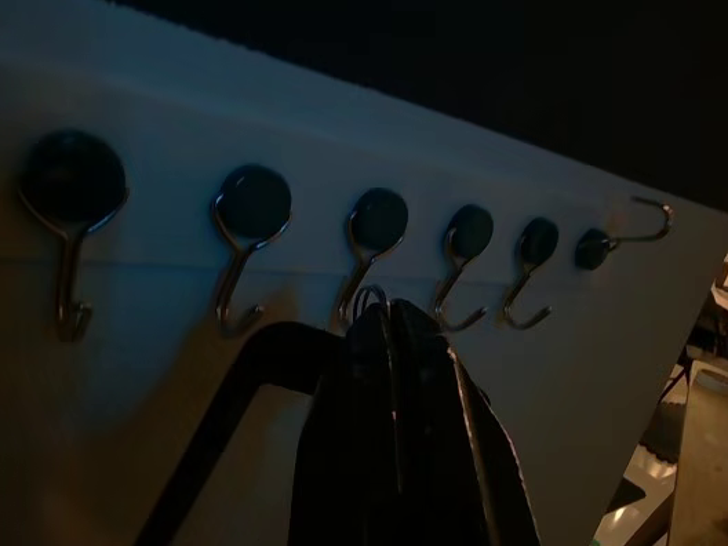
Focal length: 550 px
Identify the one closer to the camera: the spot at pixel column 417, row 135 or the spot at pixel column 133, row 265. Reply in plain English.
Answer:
Going with the spot at pixel column 133, row 265.
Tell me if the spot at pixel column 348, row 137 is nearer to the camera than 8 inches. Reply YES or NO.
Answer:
YES
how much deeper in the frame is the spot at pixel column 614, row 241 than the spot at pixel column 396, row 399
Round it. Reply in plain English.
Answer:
The gap is 7 inches.
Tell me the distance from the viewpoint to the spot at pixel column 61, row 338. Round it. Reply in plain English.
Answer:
That's 5 inches.
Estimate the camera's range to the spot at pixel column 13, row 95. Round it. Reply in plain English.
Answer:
It's about 4 inches away.
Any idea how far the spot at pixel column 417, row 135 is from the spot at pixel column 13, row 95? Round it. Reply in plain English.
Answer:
Roughly 4 inches.
